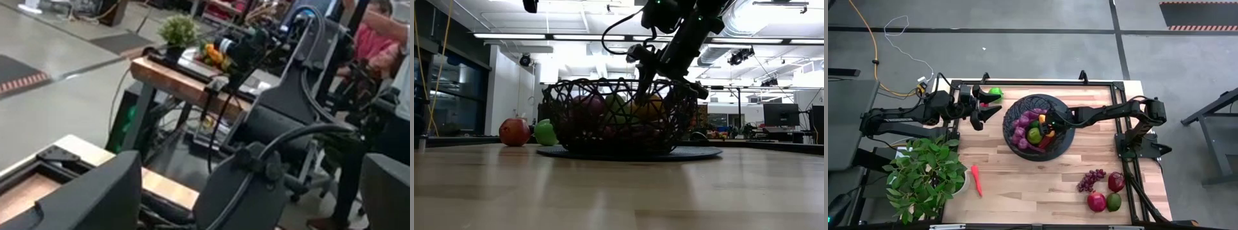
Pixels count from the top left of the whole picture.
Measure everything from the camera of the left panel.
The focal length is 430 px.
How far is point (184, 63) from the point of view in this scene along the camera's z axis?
77.82 inches

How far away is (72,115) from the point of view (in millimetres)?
3203

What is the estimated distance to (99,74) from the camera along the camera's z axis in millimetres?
4263

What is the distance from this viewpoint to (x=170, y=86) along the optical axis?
1.785 meters

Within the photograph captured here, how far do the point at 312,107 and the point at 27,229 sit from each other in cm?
39.1

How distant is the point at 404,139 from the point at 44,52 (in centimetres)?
335.8

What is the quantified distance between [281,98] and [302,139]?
5.3 centimetres

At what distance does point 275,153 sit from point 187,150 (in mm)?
2466

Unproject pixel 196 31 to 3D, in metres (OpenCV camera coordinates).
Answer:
(-0.035, -0.387, 1.995)

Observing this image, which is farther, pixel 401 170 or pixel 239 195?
pixel 239 195

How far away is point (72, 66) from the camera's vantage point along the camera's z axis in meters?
4.174

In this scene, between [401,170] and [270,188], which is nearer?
[401,170]

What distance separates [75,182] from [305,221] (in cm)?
295.0

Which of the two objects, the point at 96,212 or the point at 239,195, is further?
the point at 239,195

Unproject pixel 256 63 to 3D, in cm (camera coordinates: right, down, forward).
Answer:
(22.5, -22.2, 184.9)

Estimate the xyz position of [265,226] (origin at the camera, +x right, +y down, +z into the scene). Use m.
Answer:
(0.053, 0.097, 0.378)

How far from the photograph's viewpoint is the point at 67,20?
5659mm

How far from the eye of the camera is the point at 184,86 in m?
1.770

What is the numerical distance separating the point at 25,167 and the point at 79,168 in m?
0.095

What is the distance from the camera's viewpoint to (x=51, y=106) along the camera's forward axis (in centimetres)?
321.6

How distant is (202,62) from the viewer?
6.904ft
